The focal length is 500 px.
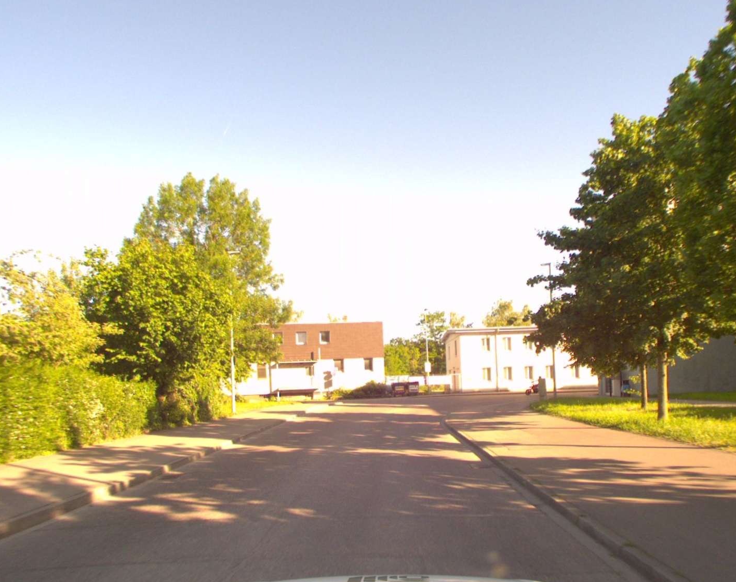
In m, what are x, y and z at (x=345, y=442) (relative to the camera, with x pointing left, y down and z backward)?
(0.58, 3.82, -12.34)

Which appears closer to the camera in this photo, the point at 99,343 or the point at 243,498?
the point at 243,498

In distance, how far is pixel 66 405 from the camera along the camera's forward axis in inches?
505

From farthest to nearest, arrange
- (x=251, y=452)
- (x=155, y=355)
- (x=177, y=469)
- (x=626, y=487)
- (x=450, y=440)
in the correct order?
(x=155, y=355), (x=450, y=440), (x=251, y=452), (x=177, y=469), (x=626, y=487)

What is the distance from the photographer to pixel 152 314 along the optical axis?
59.4ft

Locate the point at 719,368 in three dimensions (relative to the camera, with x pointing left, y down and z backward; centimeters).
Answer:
(-1841, 402, -2557)

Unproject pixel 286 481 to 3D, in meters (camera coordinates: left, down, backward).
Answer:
(1.30, 3.01, -7.73)

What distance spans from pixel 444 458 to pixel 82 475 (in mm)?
6716

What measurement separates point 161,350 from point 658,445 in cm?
1588

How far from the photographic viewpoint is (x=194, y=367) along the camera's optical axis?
19876mm

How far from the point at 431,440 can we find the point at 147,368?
459 inches

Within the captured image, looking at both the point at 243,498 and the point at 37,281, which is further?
the point at 37,281

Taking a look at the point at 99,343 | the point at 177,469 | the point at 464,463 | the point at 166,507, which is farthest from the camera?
the point at 99,343

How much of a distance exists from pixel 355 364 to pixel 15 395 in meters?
40.1

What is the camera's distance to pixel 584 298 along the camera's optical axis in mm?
11437

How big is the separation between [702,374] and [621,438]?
1950cm

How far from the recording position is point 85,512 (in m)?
6.63

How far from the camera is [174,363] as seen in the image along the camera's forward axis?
1897 centimetres

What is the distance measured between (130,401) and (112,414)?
1.25m

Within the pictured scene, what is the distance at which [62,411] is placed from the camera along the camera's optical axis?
1275 centimetres

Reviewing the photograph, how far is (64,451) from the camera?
12.2 meters

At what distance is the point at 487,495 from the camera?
637cm

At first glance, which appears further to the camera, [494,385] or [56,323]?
[494,385]
